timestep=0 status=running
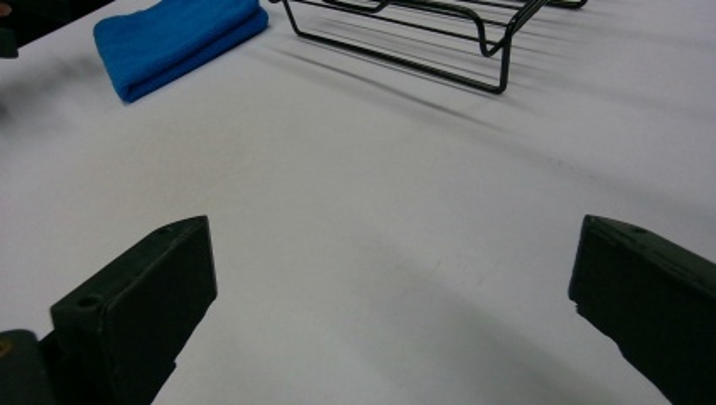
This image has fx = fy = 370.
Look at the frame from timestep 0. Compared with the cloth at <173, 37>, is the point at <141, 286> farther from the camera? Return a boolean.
false
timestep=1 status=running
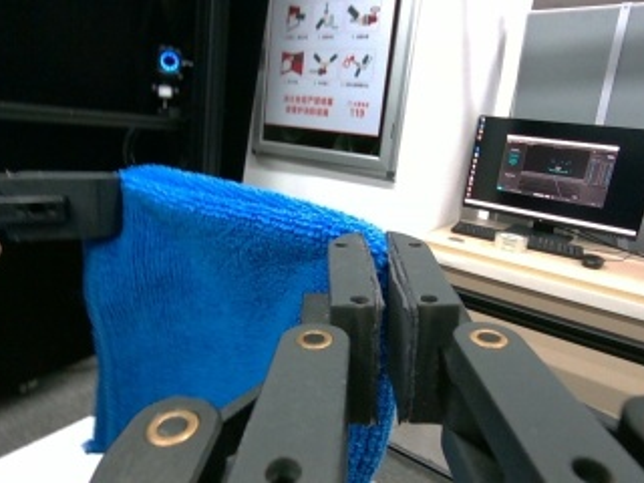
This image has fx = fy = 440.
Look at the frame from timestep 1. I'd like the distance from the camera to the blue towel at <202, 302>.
approximately 0.165 m
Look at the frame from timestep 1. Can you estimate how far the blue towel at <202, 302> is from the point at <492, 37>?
approximately 1.884 m
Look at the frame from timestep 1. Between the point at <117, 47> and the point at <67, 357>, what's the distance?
approximately 1.135 m
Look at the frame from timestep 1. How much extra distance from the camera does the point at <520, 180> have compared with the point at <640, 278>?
approximately 0.377 m
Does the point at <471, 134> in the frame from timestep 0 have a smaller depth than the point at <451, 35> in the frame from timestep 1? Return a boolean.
true
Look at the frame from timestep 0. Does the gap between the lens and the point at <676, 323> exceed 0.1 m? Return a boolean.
false
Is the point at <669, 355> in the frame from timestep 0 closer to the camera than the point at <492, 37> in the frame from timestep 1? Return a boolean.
true
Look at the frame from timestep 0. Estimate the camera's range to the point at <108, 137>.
approximately 0.288 m
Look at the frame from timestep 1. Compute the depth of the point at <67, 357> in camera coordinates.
approximately 1.676 m
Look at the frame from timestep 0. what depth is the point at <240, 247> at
approximately 0.188 m
